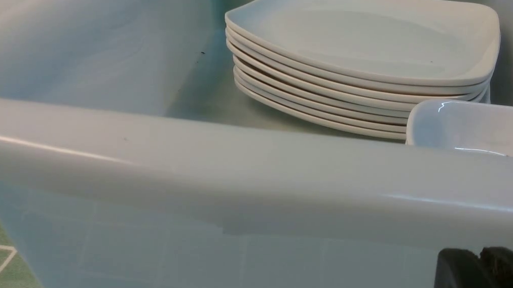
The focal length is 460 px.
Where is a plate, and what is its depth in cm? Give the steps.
Position in the image: (370, 33)
Opposite edges: (240, 7), (497, 55)
Apparent size = sqrt((497 - 240)^2 + (55 - 7)^2) = 261 px
Real size: about 24.4 cm
Distance from the camera = focal length * real size / apparent size = 460 * 24.4 / 261 = 43.0 cm
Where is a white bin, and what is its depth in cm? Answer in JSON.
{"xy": [105, 51], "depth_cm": 30.6}
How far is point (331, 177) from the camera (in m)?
0.128
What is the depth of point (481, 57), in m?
0.419
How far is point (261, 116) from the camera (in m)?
0.430
